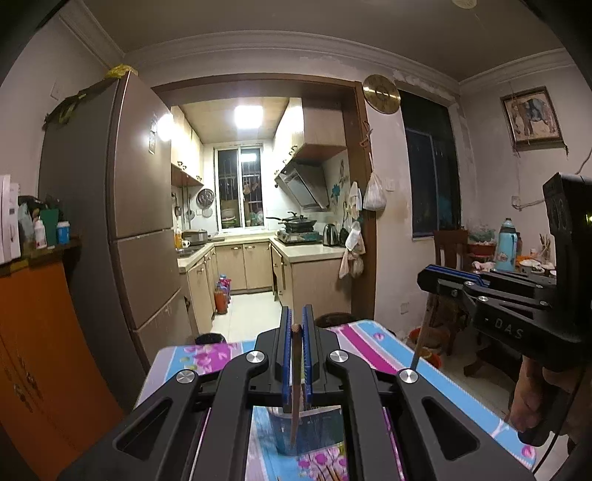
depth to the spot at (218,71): 1143 millimeters
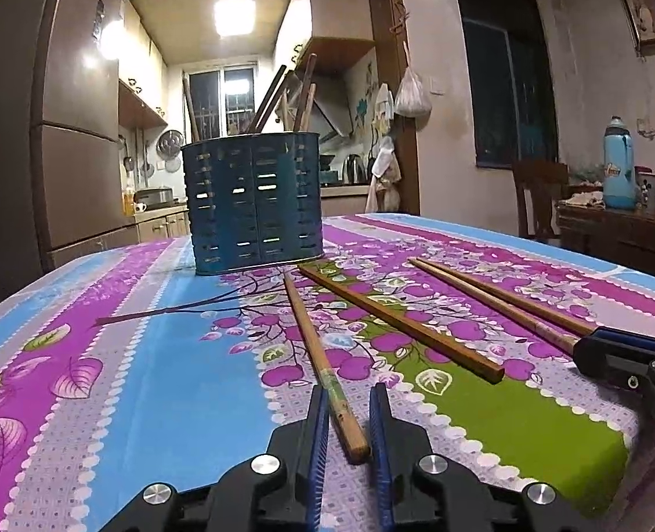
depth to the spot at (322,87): 2318 millimeters
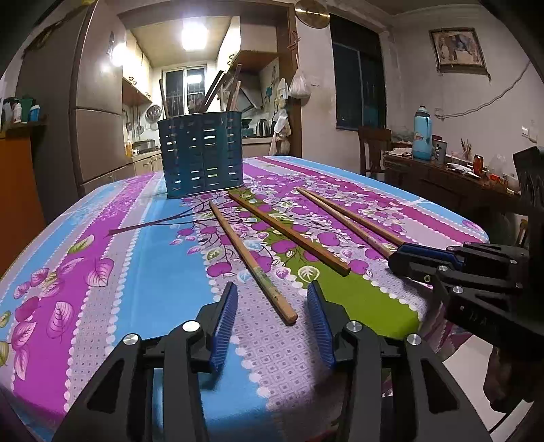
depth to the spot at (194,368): 61 millimeters
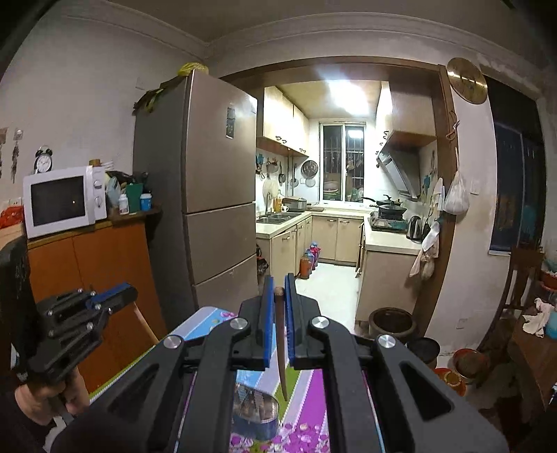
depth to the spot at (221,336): 70 millimeters
